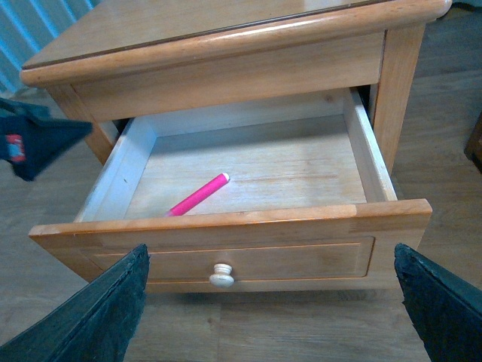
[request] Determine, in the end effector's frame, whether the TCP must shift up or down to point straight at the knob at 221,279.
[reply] Move the gripper down.
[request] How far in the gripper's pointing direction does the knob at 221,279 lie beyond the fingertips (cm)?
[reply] 13.2 centimeters forward.
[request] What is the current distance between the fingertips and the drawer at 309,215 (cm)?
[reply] About 15.2 centimeters.
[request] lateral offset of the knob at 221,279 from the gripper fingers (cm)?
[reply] That's 2.8 centimeters left.
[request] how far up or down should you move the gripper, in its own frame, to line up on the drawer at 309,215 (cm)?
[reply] Go 7.4 centimeters down.
